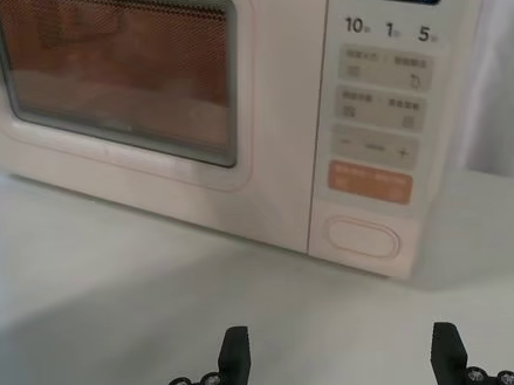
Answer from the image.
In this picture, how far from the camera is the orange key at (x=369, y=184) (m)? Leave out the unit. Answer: 0.320
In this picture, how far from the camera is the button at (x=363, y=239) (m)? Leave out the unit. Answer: 0.341
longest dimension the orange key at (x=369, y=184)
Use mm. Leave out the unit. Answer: 59
